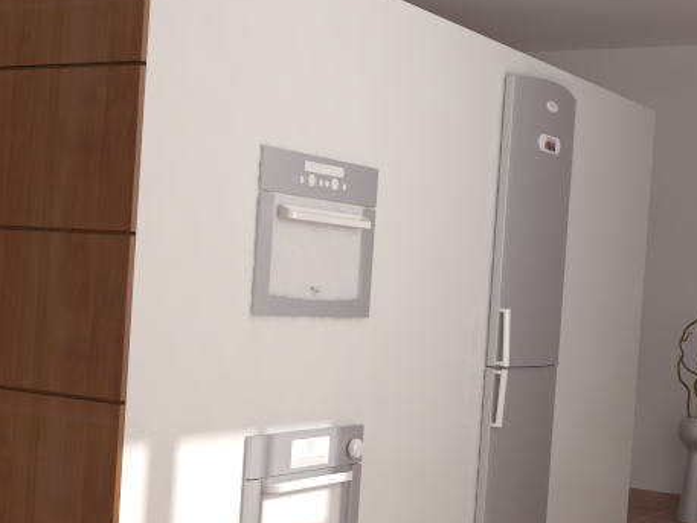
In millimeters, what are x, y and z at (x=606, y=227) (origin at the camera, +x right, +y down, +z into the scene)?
(1109, -143, 5867)

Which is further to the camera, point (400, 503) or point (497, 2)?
point (497, 2)

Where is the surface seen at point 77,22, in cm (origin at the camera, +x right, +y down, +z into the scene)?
(-66, -58, 329)

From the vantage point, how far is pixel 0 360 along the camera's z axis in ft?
11.1

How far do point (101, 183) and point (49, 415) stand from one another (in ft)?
1.91

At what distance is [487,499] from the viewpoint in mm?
4868

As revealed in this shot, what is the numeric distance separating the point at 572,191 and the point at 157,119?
2.66 metres

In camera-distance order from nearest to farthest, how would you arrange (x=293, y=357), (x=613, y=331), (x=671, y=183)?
1. (x=293, y=357)
2. (x=613, y=331)
3. (x=671, y=183)

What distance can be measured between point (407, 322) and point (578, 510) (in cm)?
183

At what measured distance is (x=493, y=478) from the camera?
4889mm

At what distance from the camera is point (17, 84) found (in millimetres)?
3379

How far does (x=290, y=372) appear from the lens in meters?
3.79

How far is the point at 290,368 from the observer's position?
3.79 m

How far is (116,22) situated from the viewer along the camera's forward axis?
3221 millimetres

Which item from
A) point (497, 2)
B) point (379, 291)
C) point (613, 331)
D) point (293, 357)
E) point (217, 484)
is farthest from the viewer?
point (497, 2)

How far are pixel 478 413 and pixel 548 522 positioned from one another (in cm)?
88

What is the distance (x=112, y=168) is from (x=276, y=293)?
2.24 feet

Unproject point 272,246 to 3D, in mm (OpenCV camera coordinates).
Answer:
(-207, -41, 3664)

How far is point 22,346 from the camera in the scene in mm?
3334

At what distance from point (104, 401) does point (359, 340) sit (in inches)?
42.8

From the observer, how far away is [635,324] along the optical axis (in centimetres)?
625

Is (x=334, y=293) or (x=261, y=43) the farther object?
(x=334, y=293)

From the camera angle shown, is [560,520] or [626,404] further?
[626,404]
